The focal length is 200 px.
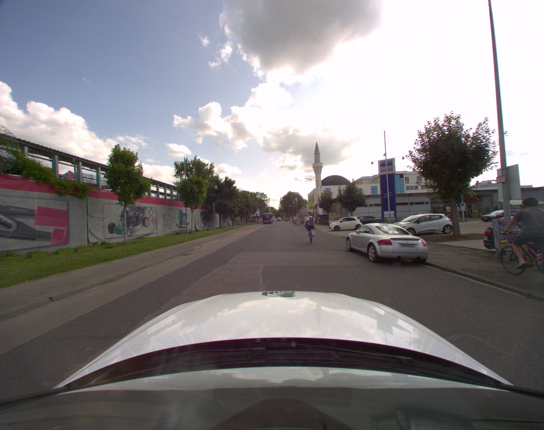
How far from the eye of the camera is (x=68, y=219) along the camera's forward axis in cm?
1262

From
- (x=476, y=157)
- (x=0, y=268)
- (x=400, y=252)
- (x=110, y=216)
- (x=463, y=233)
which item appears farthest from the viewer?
(x=110, y=216)

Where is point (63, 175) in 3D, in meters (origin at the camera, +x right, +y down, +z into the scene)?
(-13.77, -2.43, 13.17)

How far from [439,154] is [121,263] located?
1695 centimetres

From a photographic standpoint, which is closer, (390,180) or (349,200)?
(390,180)

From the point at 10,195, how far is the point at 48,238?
2733 millimetres

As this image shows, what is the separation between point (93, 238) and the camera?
559 inches

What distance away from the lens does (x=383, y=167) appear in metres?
16.8

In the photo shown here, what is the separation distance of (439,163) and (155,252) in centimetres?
1678

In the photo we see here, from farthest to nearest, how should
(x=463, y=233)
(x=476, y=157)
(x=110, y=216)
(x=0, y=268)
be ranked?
(x=110, y=216), (x=463, y=233), (x=476, y=157), (x=0, y=268)

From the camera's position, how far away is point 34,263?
8.58 metres

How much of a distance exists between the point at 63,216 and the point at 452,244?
70.8ft

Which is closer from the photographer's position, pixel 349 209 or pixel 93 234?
pixel 93 234

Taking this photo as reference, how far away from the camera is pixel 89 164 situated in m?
16.1

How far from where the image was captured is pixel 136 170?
563 inches

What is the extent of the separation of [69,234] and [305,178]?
33.1 metres

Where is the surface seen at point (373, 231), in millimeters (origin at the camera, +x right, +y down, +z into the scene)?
(3562, 653, 7404)

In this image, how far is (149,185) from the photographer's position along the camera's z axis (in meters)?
14.7

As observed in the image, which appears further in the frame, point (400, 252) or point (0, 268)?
point (0, 268)

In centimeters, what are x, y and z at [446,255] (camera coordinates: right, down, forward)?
(621, 151, 742)

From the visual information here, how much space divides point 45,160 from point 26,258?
762 cm

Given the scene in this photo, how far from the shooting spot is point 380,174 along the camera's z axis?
16892mm

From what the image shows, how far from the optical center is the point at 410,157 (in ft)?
40.9
